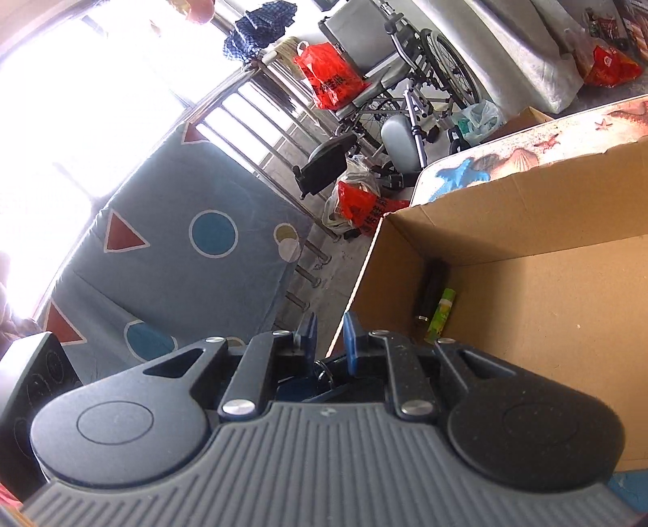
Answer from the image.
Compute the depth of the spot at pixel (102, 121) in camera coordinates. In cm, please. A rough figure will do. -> about 123 cm
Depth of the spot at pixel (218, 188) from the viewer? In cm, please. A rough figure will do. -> about 134 cm
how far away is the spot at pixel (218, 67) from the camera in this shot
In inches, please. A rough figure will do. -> about 66 in
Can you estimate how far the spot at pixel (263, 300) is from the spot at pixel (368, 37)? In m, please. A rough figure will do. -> about 1.50 m
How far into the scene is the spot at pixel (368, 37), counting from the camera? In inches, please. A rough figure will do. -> about 54 in
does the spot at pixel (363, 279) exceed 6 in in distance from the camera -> yes
